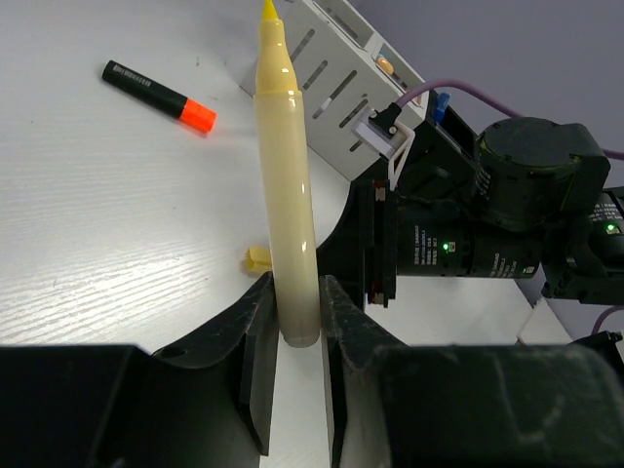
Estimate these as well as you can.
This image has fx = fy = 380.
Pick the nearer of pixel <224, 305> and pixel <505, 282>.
pixel <224, 305>
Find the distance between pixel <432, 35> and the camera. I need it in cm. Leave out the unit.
76.5
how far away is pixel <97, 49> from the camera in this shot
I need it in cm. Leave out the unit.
35.4
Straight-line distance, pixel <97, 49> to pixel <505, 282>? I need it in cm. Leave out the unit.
68.2
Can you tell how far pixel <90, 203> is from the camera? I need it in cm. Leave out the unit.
27.9
